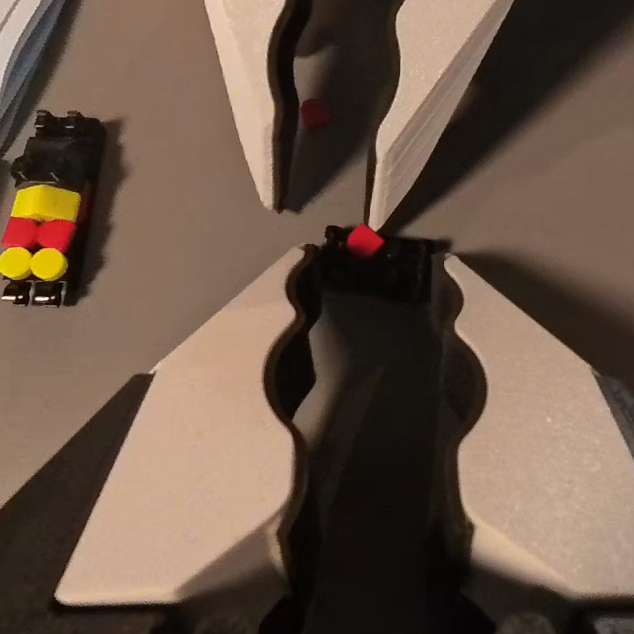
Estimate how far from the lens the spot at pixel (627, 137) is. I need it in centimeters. 15.9cm
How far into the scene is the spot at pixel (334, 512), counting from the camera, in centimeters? 13.8cm
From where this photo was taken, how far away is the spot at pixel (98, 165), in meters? 0.170m
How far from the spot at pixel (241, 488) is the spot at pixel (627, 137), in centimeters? 14.9cm
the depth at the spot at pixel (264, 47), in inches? 5.2in
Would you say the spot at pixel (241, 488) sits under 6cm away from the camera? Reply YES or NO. NO
